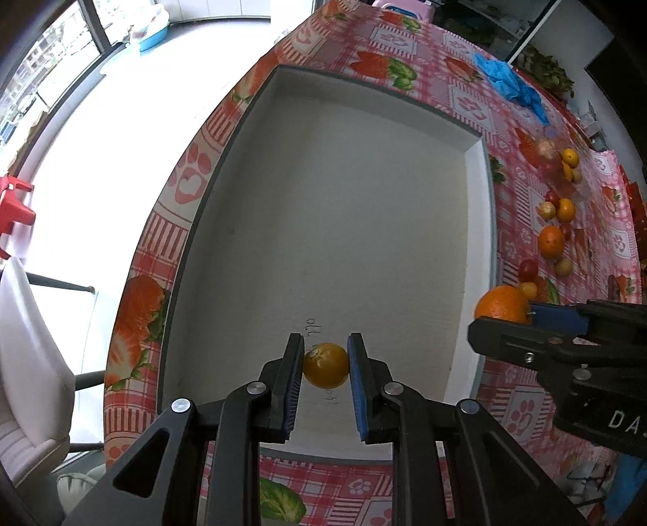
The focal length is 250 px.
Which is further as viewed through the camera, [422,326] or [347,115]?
[347,115]

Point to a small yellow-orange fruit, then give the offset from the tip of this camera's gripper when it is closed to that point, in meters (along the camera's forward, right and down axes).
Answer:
[326,364], offset (-0.017, 0.000, 0.007)

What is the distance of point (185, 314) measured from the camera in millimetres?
144

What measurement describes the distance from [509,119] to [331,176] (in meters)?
0.341

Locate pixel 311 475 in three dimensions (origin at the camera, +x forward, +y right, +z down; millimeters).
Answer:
(154, -12, 160)

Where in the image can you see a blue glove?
[510, 82]

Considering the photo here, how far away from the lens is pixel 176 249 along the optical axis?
0.527 ft

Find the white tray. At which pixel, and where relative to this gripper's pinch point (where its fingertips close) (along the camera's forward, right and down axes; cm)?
[340,210], offset (5.6, 1.1, -8.5)

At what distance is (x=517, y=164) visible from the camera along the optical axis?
9.33 inches

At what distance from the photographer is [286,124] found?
0.633 ft

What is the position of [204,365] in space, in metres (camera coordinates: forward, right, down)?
(0.155, -0.087, 0.064)

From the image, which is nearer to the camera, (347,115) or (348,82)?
(348,82)

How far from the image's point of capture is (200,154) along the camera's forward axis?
0.160m

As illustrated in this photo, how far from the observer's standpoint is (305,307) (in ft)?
0.563

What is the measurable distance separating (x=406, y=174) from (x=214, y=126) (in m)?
0.170

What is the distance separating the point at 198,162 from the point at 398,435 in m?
0.207

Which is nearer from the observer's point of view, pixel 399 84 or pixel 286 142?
pixel 286 142

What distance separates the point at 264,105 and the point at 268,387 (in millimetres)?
210

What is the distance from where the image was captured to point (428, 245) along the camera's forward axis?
19.3 centimetres

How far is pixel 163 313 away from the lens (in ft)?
0.506
